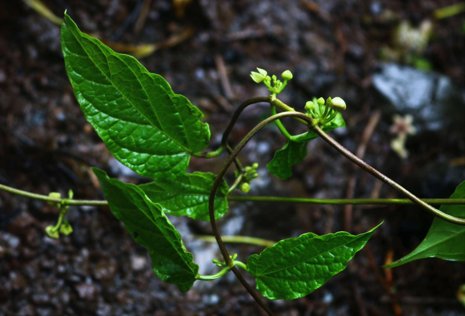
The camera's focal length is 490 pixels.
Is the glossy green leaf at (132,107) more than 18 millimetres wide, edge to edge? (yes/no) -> Yes.
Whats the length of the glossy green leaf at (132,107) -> 63 millimetres.
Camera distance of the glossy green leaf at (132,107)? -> 164 millimetres.
